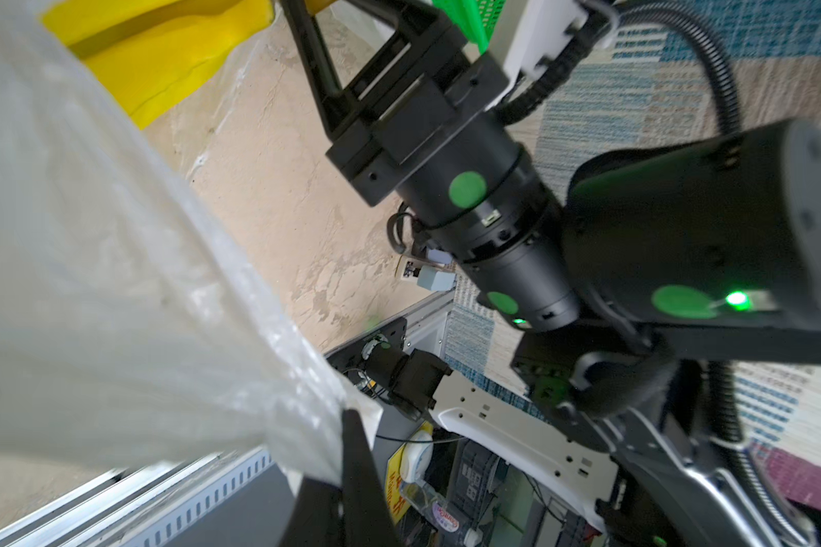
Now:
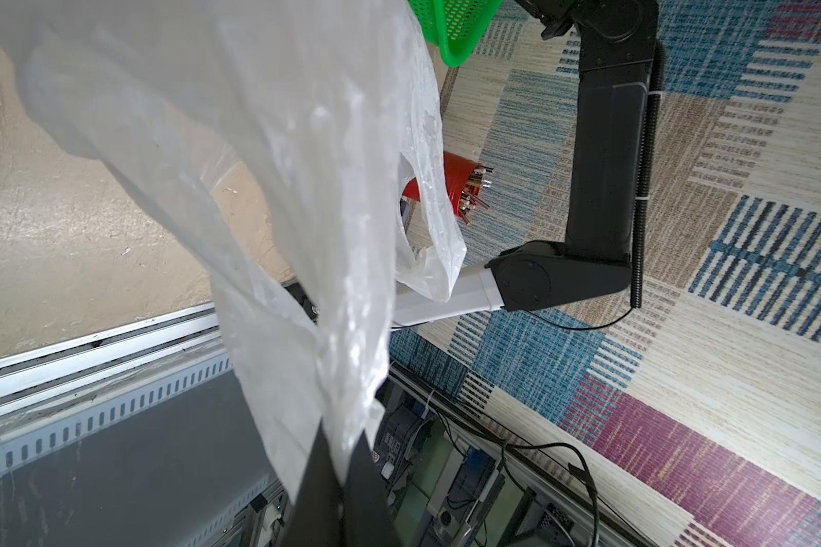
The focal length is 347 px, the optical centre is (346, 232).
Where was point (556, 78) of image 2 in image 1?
[614, 66]
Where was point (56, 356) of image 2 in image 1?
[73, 503]
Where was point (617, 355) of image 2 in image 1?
[757, 399]
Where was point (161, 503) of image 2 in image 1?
out of view
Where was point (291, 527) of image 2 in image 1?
on the gripper
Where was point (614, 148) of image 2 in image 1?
moved
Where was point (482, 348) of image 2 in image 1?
hidden
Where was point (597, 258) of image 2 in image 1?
moved
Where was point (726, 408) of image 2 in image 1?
out of view
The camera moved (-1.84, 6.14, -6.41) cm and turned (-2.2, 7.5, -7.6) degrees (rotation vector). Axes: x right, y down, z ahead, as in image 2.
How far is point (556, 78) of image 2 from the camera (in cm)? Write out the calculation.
Match in image 1: (614, 66)
Lens distortion: small, but non-square pixels can throw off triangulation
Depth ≈ 67.6 cm
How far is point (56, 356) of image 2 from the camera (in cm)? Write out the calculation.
Match in image 1: (73, 503)
Lens distortion: small, but non-square pixels can throw off triangulation
Depth ≈ 33.5 cm
